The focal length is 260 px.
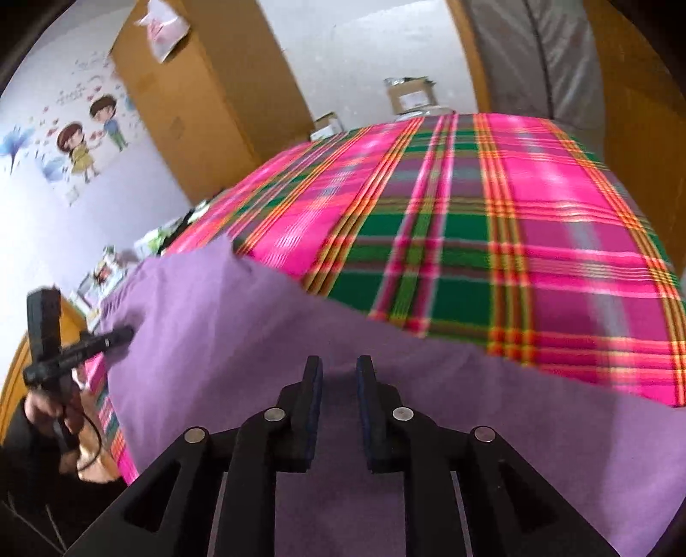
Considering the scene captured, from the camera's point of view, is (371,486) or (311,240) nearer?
(371,486)

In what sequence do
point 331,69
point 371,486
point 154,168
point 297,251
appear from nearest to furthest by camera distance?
point 371,486 < point 297,251 < point 331,69 < point 154,168

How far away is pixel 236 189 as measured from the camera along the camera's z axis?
0.56 m

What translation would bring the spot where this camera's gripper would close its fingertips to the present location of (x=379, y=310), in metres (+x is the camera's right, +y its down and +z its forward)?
(0.022, -0.026, 0.036)

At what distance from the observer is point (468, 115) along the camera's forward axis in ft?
1.37

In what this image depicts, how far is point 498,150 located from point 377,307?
29.5 cm

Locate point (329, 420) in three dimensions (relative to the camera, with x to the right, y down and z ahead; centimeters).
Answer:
(-0.6, 6.0, 11.6)

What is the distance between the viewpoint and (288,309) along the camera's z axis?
0.576ft

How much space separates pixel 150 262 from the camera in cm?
39.4

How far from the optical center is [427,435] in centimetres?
6.6

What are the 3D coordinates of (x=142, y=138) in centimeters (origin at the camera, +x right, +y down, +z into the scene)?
(-130.3, -102.2, 112.1)

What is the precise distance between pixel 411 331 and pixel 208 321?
159 mm

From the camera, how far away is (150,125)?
107.0 cm

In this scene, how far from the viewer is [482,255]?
0.17 m

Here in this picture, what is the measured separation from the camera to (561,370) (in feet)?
0.32

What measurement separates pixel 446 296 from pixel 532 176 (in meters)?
0.20

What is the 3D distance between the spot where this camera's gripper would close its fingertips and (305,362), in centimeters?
2.8

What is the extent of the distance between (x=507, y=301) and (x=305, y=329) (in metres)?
0.12

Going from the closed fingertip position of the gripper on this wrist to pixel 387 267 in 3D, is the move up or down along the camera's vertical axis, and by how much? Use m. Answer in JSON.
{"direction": "up", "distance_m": 0.056}

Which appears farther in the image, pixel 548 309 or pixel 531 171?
pixel 531 171

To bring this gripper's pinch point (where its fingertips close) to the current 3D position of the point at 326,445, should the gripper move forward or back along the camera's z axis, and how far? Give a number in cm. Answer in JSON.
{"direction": "back", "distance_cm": 2.1}

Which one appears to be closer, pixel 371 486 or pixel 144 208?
pixel 371 486

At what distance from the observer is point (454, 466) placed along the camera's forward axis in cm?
6.1

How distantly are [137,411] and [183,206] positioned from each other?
71.24 inches

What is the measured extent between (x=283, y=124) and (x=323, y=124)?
0.26m

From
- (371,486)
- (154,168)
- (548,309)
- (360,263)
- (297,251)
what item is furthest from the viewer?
(154,168)

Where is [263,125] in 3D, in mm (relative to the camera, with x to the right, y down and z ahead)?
(-382, -830, 1064)
